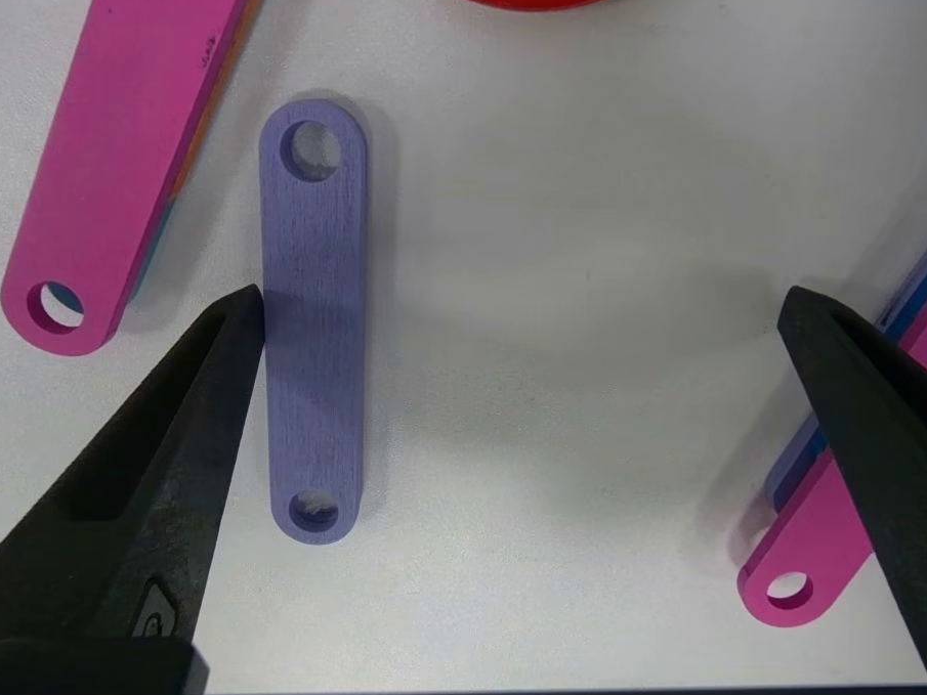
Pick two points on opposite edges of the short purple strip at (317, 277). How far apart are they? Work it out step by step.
True size ≈ 8.7 cm
Opposite edges: (312, 99), (325, 543)
Size in the image = √((325 - 312)² + (543 - 99)²) = 444 px
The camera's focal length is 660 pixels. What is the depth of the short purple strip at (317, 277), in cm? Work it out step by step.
Depth = focal length × true size / size in the image = 660 × 8.7 / 444 = 12.9 cm
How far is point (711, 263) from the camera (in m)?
0.124
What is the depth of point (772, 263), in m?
0.124
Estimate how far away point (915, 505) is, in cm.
8.3
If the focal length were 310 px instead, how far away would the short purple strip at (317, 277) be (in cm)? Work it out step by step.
Depth = focal length × true size / size in the image = 310 × 8.7 / 444 = 6.1 cm
